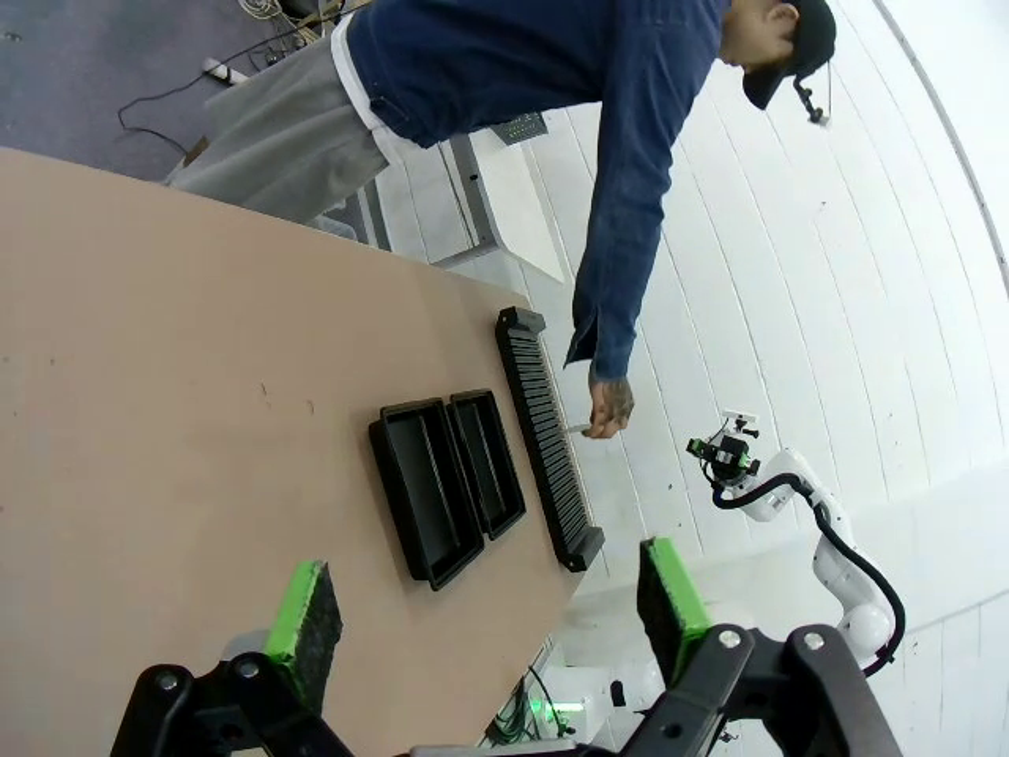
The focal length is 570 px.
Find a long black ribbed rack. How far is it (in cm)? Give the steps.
Pixel: (576, 540)
Opposite edges: (514, 308), (586, 568)
Size in pixels = sqrt((586 - 514)^2 + (568 - 308)^2) = 270 px
Actual size: about 47.7 cm
Depth = focal length * actual size / size in pixels = 570 * 47.7 / 270 = 100.7 cm
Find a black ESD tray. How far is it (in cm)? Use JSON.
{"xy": [412, 437], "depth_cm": 63.6}
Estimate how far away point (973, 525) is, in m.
1.546
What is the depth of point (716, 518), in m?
1.956
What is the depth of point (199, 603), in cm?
31.7
